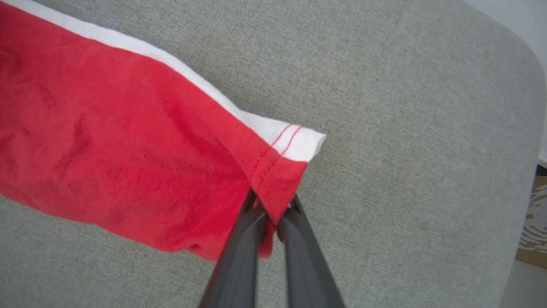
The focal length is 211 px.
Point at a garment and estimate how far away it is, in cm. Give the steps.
Location: (127, 144)
Edge pixels: (104, 229), (168, 54)
Span in pixels = sqrt((168 - 104)**2 + (229 - 54)**2) = 186 px
True span ~ 14.2 cm
Distance from the camera = focal length * true span / span in pixels = 211 * 14.2 / 186 = 16.1 cm
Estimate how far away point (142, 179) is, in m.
0.152
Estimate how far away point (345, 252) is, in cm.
16.7
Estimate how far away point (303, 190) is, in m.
0.166
